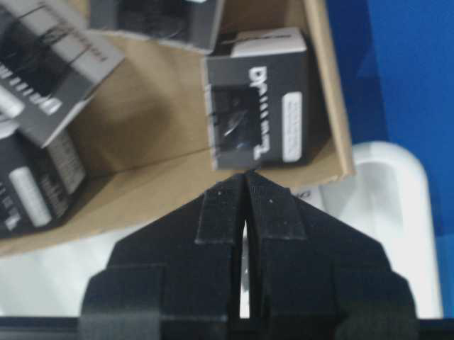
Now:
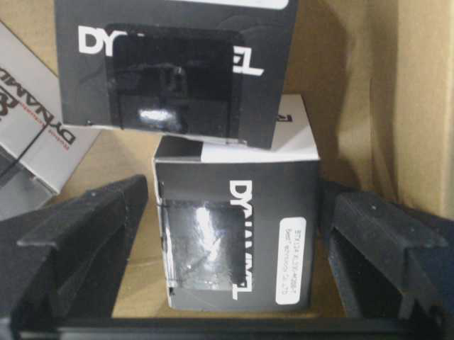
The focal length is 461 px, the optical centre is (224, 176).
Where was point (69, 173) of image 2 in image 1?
[102, 76]
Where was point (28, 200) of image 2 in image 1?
[78, 90]
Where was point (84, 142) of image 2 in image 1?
[110, 62]
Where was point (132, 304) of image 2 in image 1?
[152, 183]
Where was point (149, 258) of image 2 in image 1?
[163, 158]
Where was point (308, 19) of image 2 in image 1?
out of view
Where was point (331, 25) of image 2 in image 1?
out of view
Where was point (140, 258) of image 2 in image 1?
[157, 159]
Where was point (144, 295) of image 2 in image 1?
[160, 178]
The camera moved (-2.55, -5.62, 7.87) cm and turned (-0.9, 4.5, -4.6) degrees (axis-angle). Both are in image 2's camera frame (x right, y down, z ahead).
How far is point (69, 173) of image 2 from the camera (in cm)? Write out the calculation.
In image 1: (102, 76)
Lens distortion: small
Without the rotation = (102, 76) rotated by (0.9, -4.5, 4.6) degrees = (71, 55)
Parallax in y = 55 − 173 = -118 px
Pixels from centre = 55 − 176 = -121 px
Depth = (focal length × move down − pixels from centre × move ahead) / parallax = (461 × (-5.62) − (-121) × 7.87) / (-118) = (-2590.82 − (-952.27)) / (-118) = -1638.55 / (-118) = 13.9 cm
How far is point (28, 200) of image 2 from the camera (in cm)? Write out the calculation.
In image 1: (78, 90)
Lens distortion: small
Without the rotation = (78, 90) rotated by (0.9, -4.5, 4.6) degrees = (45, 67)
Parallax in y = 67 − 200 = -133 px
Pixels from centre = 67 − 176 = -109 px
Depth = (focal length × move down − pixels from centre × move ahead) / parallax = (461 × (-5.62) − (-109) × 7.87) / (-133) = (-2590.82 − (-857.83)) / (-133) = -1732.99 / (-133) = 13.0 cm
